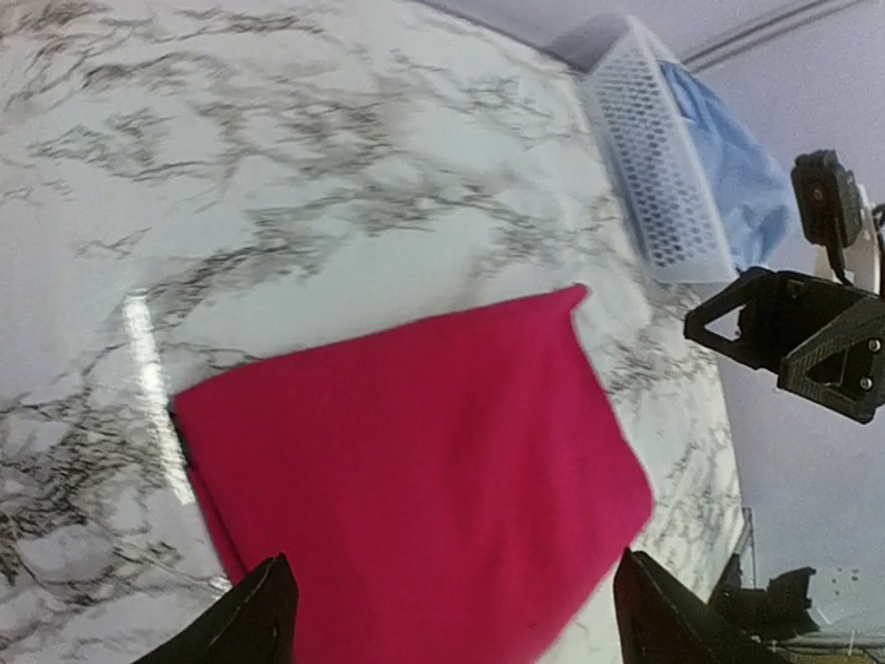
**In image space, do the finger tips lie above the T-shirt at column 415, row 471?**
no

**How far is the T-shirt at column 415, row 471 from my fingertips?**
0.13 meters

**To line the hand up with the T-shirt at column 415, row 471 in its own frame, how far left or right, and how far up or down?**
0.02 meters left, 0.07 meters down

